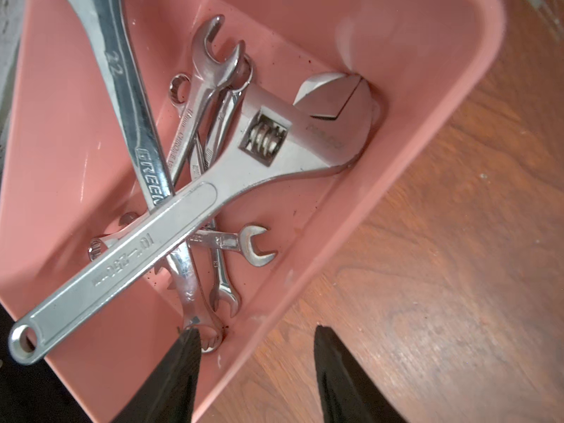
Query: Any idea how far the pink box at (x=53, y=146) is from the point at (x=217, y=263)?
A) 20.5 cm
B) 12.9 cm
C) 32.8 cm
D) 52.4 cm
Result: B
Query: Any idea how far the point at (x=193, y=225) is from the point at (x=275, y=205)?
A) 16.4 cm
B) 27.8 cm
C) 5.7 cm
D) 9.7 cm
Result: C
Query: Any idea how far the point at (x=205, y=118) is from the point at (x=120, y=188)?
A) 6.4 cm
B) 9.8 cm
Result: B
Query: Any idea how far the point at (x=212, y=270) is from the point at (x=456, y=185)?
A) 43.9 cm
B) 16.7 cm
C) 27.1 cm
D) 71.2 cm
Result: B
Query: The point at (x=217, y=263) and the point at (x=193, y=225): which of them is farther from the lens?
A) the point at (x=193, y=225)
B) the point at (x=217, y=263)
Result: B
